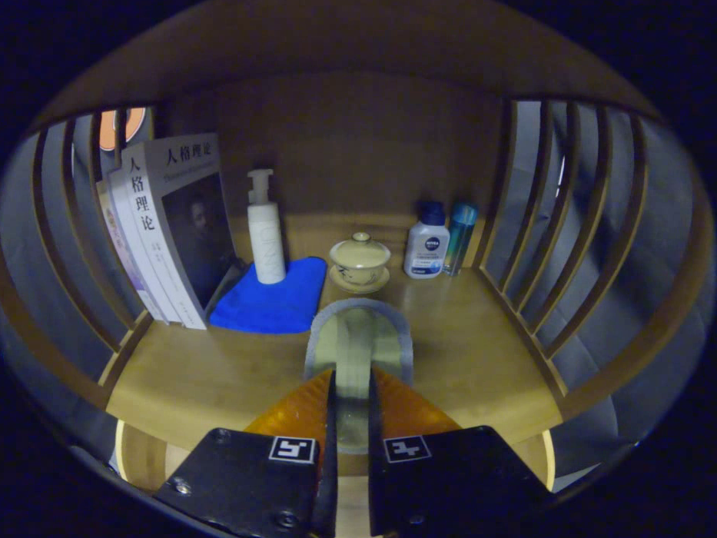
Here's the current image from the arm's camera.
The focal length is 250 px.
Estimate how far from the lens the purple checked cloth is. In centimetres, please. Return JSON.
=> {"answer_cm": null}
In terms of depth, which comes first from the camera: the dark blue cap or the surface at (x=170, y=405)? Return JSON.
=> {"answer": "surface at (x=170, y=405)"}
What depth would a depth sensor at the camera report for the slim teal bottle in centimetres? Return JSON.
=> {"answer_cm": 36.3}
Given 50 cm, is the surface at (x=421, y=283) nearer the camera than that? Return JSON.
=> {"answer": true}
